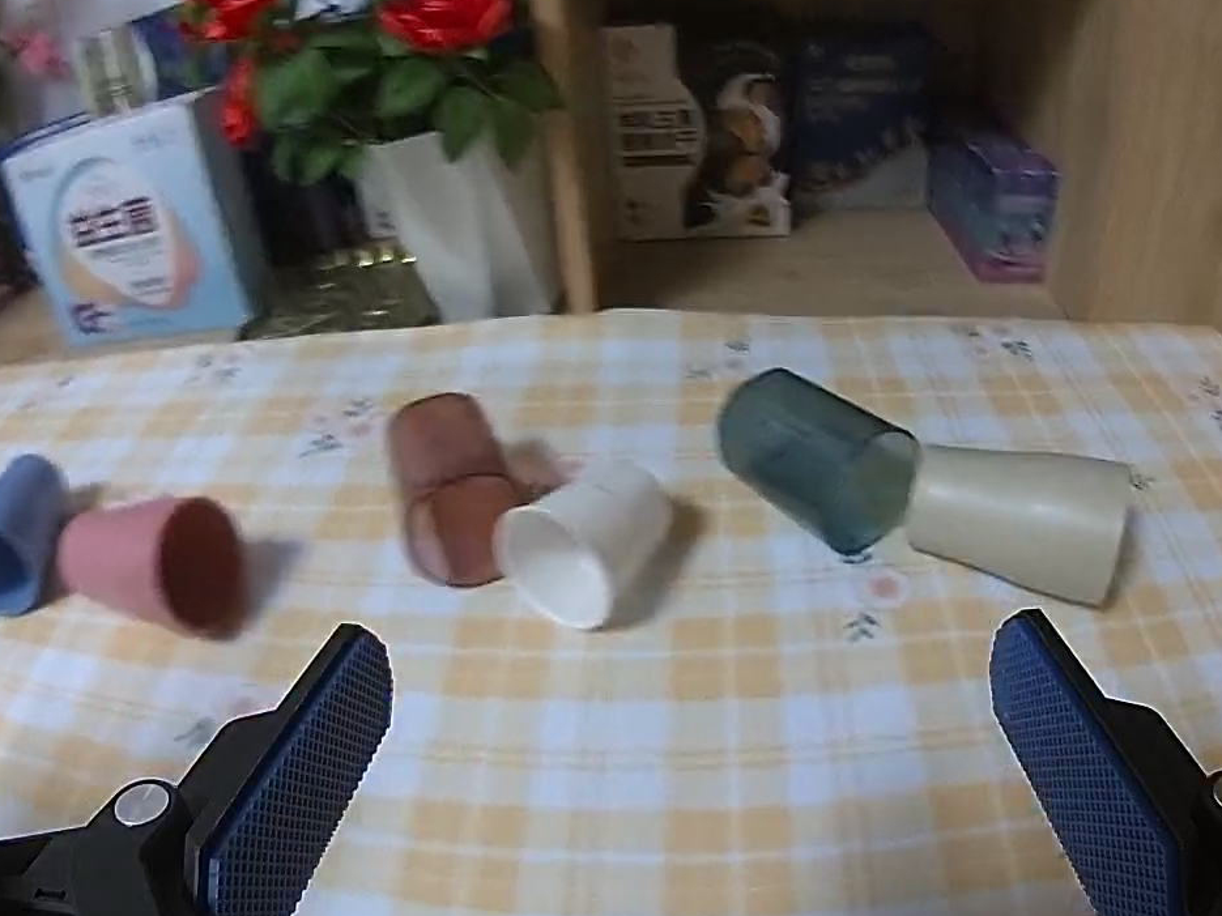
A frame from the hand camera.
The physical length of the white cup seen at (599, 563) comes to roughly 8.4 centimetres.
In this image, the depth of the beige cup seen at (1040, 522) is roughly 34.3 centimetres.
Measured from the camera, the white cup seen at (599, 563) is 34.2 centimetres away.
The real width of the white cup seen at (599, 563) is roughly 5.7 centimetres.
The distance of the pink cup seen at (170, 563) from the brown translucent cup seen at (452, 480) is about 15.9 centimetres.
